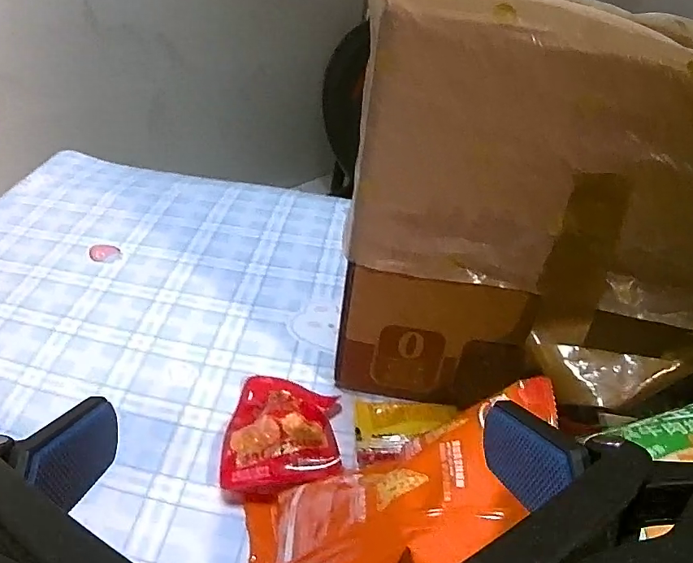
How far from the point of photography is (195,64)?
1210mm

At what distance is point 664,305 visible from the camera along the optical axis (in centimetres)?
27.8

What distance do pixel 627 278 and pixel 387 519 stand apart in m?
0.164

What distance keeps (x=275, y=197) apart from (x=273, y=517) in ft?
1.088

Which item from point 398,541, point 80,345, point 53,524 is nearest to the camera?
point 53,524

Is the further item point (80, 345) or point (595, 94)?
point (80, 345)

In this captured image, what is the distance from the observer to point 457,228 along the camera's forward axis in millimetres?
275

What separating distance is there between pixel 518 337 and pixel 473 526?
131mm

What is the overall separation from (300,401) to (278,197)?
0.266 metres

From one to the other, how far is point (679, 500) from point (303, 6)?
146.0 cm

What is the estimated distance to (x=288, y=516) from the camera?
24.1 cm

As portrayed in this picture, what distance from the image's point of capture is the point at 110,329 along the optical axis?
362mm

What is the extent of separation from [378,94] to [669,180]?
13.7 cm

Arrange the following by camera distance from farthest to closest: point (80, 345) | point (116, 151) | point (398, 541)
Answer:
point (116, 151)
point (80, 345)
point (398, 541)

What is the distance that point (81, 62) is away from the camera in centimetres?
100.6

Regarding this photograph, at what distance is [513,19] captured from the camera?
21.8 cm

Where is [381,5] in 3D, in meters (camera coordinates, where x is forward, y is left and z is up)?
(0.227, -0.015, 0.112)

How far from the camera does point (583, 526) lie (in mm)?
76

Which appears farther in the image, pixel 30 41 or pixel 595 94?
pixel 30 41

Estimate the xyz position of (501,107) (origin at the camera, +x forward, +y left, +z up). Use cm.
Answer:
(23.9, -6.5, 7.2)

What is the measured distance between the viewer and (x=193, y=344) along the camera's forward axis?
361 millimetres

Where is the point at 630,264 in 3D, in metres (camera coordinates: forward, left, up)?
(0.269, -0.136, 0.007)

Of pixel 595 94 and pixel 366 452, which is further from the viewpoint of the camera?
pixel 366 452
